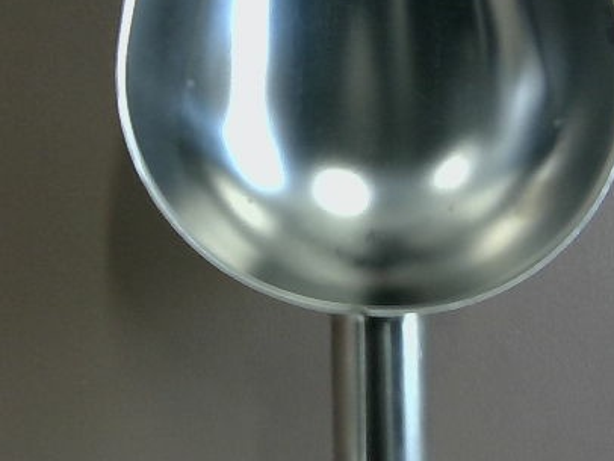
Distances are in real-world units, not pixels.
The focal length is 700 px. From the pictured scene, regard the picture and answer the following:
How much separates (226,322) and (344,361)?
0.076m

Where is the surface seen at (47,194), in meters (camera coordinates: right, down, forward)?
(-0.068, -0.010, 0.183)

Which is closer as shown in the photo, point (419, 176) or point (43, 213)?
point (419, 176)

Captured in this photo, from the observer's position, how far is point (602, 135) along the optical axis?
13.5 cm

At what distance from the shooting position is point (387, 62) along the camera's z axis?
0.144 meters

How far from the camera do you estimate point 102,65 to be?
181 millimetres

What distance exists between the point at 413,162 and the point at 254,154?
1.25 inches

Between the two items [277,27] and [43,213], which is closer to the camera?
[277,27]

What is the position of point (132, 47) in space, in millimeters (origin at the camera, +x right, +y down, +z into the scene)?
(-34, -35, 134)

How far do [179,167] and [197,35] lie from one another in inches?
1.13

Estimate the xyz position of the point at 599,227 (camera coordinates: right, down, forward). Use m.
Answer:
(0.082, -0.001, 0.194)

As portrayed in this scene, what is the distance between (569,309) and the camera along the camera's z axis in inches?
7.71

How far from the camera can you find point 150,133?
0.435ft

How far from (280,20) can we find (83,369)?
0.106m

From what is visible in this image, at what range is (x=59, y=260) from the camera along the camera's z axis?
18.5 cm

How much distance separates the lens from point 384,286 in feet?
0.414

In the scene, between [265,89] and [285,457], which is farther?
[285,457]

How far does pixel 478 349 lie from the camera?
0.195m

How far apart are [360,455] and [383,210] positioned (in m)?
0.046

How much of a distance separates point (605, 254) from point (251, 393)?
0.346ft

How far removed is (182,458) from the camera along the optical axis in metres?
0.192
